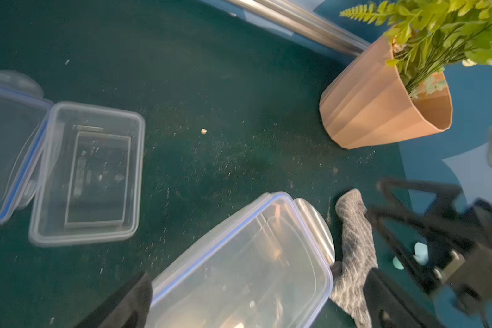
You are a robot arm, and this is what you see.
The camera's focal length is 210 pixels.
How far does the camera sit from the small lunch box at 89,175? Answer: 253 millimetres
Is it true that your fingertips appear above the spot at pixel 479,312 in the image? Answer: Yes
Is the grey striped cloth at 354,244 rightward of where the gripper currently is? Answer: Yes
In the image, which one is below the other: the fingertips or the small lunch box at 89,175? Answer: The fingertips
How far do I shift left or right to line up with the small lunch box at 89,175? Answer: 202 millimetres to the left
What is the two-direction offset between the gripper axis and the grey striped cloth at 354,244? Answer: 173 millimetres to the right, 225 millimetres down
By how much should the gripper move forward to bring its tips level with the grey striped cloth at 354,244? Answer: 208 millimetres
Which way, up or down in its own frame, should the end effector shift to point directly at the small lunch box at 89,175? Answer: Down
